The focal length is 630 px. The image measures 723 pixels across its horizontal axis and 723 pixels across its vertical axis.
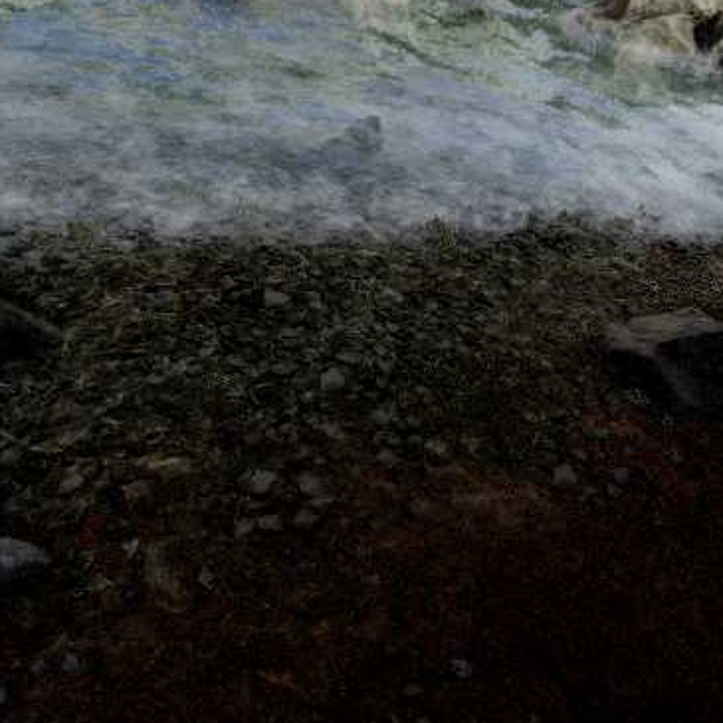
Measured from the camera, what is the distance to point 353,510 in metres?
4.29

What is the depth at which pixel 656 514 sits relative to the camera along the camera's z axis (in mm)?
4460

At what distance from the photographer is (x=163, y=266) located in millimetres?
6727

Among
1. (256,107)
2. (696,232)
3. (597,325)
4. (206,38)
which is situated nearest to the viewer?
(597,325)

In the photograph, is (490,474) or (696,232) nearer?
(490,474)

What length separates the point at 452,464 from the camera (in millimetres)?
4714

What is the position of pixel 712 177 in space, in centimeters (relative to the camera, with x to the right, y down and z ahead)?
(787, -412, 1327)

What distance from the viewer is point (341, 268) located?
717 centimetres

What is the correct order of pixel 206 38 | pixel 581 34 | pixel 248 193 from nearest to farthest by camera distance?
pixel 248 193 → pixel 206 38 → pixel 581 34

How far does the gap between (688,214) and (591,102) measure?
7.86 meters

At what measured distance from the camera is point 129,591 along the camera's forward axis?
12.1ft

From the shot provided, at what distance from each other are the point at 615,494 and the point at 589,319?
2832 millimetres

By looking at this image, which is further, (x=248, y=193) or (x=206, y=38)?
(x=206, y=38)

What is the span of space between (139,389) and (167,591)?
6.14ft

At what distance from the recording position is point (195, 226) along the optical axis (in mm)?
7575

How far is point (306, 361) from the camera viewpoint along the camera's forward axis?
222 inches

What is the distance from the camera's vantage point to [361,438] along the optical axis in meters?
4.88

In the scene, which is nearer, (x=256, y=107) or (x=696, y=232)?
(x=696, y=232)

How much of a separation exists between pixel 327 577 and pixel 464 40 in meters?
18.1

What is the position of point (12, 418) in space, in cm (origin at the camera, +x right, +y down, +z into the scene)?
(-241, 39, 474)

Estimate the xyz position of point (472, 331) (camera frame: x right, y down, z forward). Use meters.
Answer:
(1.15, -0.31, 6.37)

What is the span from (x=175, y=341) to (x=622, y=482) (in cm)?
387

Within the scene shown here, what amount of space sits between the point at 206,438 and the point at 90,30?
11.2 metres
